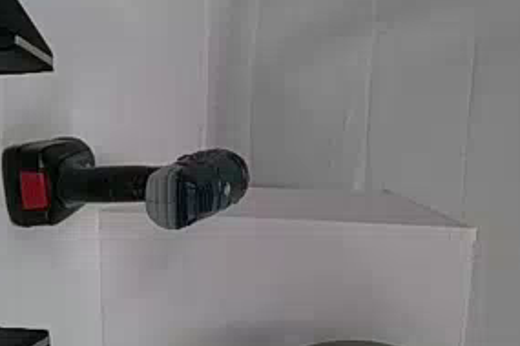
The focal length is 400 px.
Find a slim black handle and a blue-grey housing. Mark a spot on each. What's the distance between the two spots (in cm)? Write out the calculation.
Slim black handle: pixel (106, 184), depth ≈ 30.3 cm
Blue-grey housing: pixel (199, 190), depth ≈ 26.7 cm
Offset in the image plane ≈ 7.5 cm
Depth offset = 30.3 - 26.7 = 3.6 cm
Straight-line distance = √(offset in the image plane² + depth offset²) = √(7.5² + 3.6²) = 8.3 cm
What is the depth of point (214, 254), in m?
0.438
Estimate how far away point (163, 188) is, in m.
0.259
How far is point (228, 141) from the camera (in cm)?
100.4
